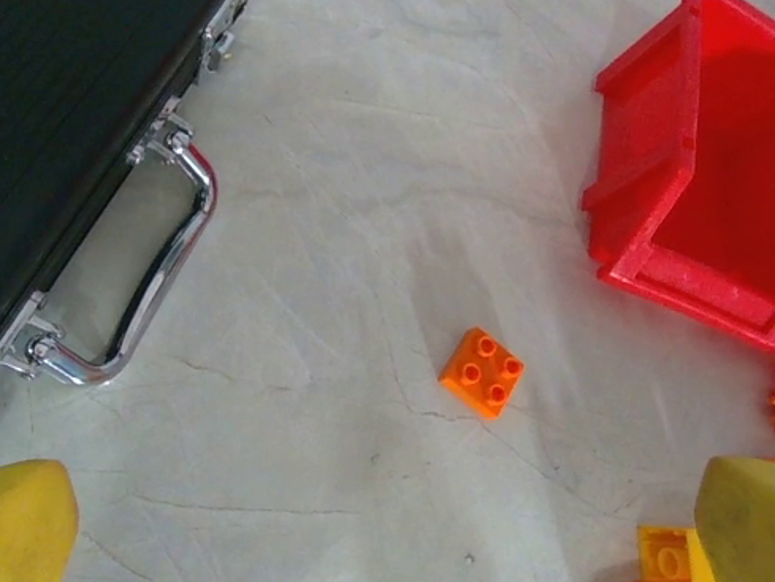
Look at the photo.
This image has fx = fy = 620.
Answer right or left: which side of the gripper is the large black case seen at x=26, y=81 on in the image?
left
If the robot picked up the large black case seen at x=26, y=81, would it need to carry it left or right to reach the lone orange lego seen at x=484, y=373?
right
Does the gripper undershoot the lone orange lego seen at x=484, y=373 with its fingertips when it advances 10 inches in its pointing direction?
nope
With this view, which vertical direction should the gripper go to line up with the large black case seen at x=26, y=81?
up
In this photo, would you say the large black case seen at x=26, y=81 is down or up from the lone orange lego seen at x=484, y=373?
up
